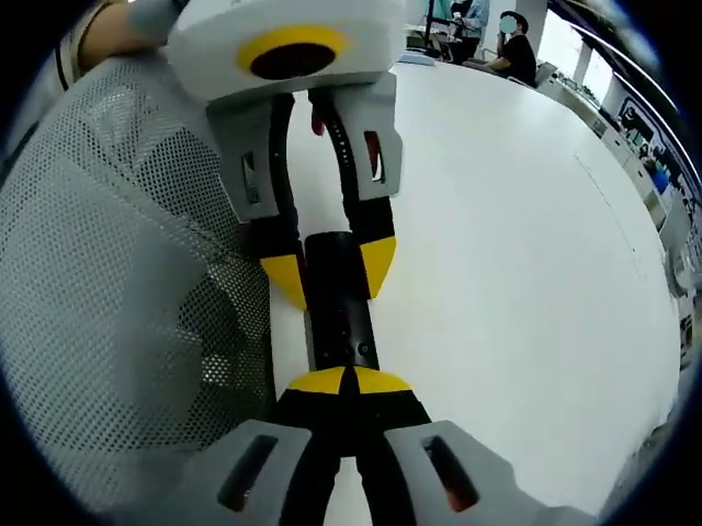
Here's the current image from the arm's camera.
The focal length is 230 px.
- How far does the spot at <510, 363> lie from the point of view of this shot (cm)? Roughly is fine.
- 13 centimetres from the camera.
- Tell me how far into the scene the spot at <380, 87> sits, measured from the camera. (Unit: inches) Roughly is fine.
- Estimated at 3 inches.
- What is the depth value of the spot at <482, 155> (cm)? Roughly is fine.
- Estimated at 24 centimetres.
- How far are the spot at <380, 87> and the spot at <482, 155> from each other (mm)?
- The distance is about 224 millimetres.
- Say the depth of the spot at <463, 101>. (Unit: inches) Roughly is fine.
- 13 inches.
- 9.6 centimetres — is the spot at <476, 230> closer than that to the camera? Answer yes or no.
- no
